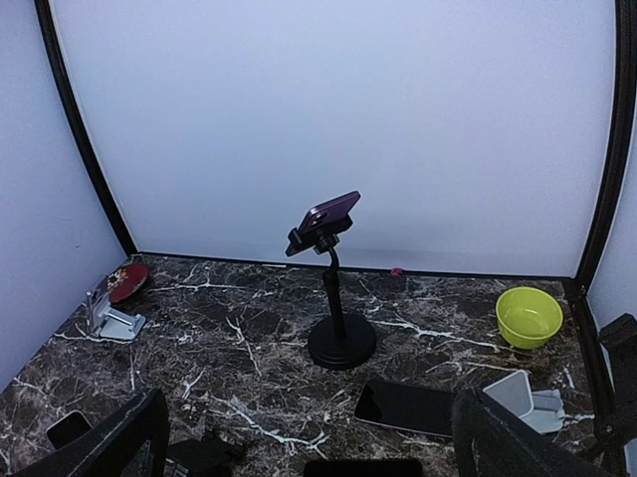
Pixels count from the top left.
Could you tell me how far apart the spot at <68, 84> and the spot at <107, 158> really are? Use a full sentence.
Measured point to point, the spot at <68, 84> and the spot at <107, 158> are 9.6 in apart.
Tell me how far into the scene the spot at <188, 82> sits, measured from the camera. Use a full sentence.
The depth of the spot at <188, 82> is 24.0 in.
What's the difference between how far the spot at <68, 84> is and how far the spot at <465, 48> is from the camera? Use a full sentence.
The depth of the spot at <68, 84> exceeds that of the spot at <465, 48> by 10.6 in.
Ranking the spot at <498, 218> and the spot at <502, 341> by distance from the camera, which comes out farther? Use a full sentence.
Of the spot at <498, 218> and the spot at <502, 341>, the one sitting further away is the spot at <498, 218>.
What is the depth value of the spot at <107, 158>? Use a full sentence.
Measured from the camera, the spot at <107, 158> is 31.7 in away.
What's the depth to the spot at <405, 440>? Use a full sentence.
Along the camera's viewing axis, the spot at <405, 440> is 14.9 in out.
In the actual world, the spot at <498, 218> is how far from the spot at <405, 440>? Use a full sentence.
As the crow flies, the spot at <498, 218> to the spot at <405, 440> is 16.3 in.
